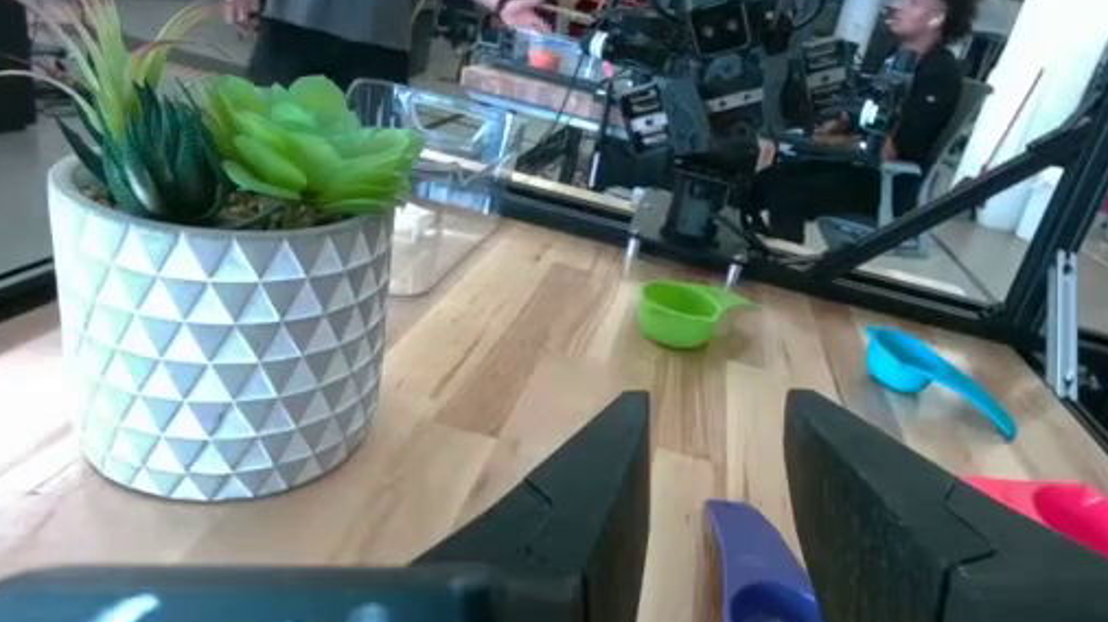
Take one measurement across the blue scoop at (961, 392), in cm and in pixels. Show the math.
Actual size ≈ 12.3 cm
Endpoints: (869, 346), (1012, 418)
Size in pixels = √((1012 − 869)² + (418 − 346)²) = 160 px
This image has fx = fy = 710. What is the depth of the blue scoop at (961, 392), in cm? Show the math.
Distance from the camera = focal length × actual size ÷ size in pixels = 710 × 12.3 ÷ 160 = 54.6 cm
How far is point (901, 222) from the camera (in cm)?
71.5
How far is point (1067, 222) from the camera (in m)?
0.696
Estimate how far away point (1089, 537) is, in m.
0.379
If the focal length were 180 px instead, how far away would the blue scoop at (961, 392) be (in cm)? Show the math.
Distance from the camera = focal length × actual size ÷ size in pixels = 180 × 12.3 ÷ 160 = 13.8 cm
